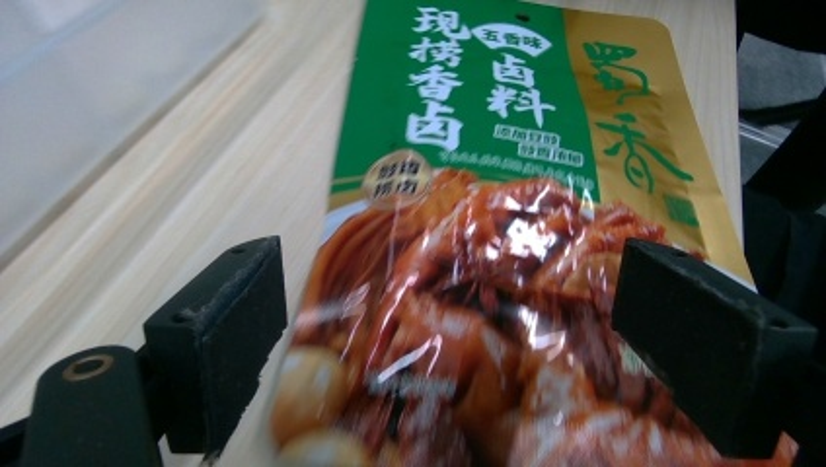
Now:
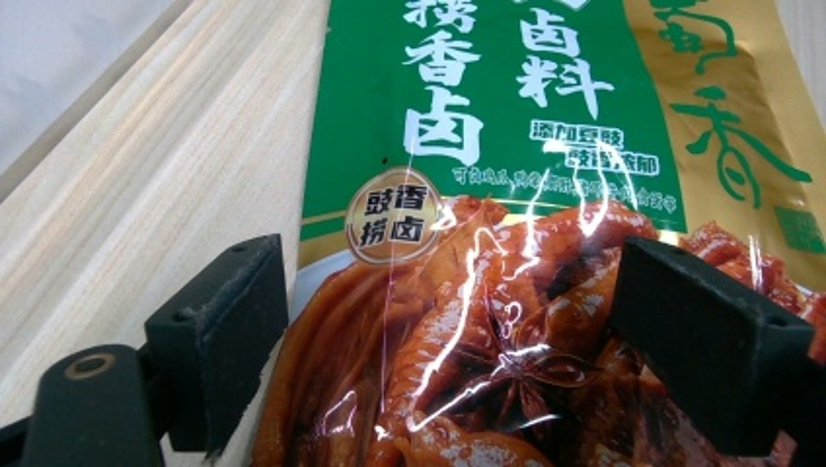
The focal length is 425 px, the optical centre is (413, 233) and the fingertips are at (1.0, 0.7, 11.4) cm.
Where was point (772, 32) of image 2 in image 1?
[675, 81]
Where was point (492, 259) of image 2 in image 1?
[464, 206]
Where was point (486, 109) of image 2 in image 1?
[464, 117]
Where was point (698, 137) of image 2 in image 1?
[612, 145]
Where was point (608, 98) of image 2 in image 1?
[551, 115]
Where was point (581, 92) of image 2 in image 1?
[532, 110]
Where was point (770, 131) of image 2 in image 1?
[666, 145]
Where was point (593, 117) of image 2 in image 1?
[539, 126]
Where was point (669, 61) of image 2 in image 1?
[598, 94]
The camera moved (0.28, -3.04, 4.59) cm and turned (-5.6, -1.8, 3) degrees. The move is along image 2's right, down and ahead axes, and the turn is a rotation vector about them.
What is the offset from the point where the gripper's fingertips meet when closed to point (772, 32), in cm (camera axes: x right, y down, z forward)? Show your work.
In image 1: (675, 81)
Lens distortion: small
With the camera's turn undone = (675, 81) rotated by (5.6, 1.8, -3) degrees = (696, 14)
Disparity in x = 696 − 772 = -76 px
Pixels from centre = 696 − 413 = 283 px
Depth = (focal length × move right − pixels from centre × move ahead) / disparity = (425 × 0.28 − 283 × 4.59) / (-76) = (119 − 1298.97) / (-76) = -1179.97 / (-76) = 15.5 cm
Right of the camera ≈ 13.2 cm
Down from the camera ≈ -7.5 cm
Offset = (right, down, depth) − fingertips = (13.2, -7.5, 15.5) − (1.0, 0.7, 11.4) = (12.2, -8.2, 4.1) cm
If I closed now, would that point be between the fingertips? no
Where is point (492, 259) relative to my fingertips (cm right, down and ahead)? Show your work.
In image 1: (464, 206)
Lens distortion: small
With the camera's turn undone = (464, 206) rotated by (5.6, 1.8, -3) degrees = (476, 161)
Disparity in y = 161 − 259 = -98 px
Pixels from centre = 161 − 233 = -72 px
Depth = (focal length × move down − pixels from centre × move ahead) / disparity = (425 × (-3.04) − (-72) × 4.59) / (-98) = (-1292 − (-330.48)) / (-98) = -961.52 / (-98) = 9.8 cm
Right of the camera = (x − centre x) × depth / focal length = (492 − 413) × 9.8 / 425 = 1.8 cm
Down from the camera = (y − centre y) × depth / focal length = (259 − 233) × 9.8 / 425 = 0.6 cm
Offset = (right, down, depth) − fingertips = (1.8, 0.6, 9.8) − (1.0, 0.7, 11.4) = (0.8, -0.1, -1.6) cm
If I closed now, would that point be between the fingertips? yes
